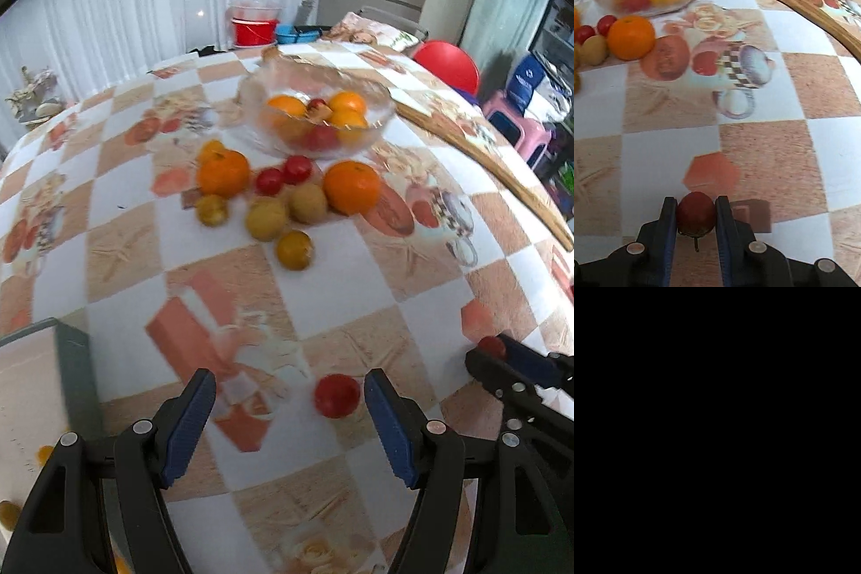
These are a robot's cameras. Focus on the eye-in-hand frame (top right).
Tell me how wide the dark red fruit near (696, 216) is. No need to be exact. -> 2 cm
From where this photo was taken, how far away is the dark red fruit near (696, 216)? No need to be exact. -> 11 cm
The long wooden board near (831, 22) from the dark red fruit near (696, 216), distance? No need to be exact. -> 23 cm
